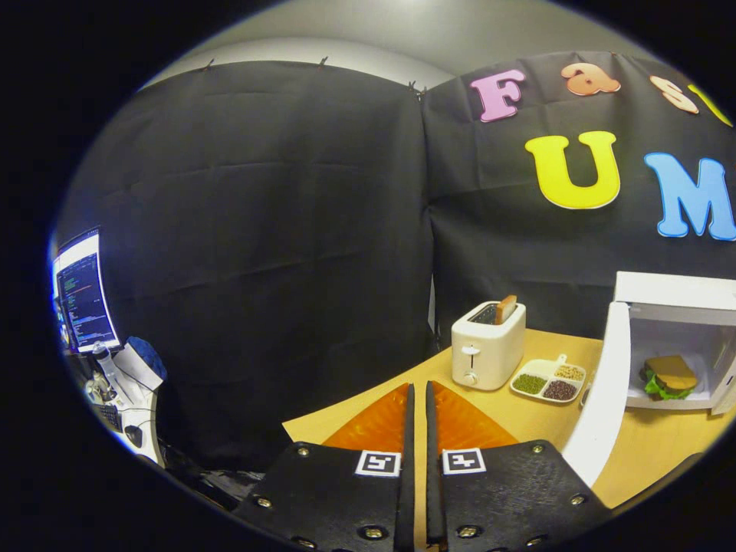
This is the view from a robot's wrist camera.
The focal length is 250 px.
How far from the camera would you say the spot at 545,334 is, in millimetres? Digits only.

570

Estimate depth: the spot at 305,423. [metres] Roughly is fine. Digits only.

0.41

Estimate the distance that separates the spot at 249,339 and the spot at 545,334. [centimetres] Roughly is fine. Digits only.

86

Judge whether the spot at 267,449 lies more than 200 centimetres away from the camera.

No

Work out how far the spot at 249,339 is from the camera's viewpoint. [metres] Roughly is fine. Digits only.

0.66

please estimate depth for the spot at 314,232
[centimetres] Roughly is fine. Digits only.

74

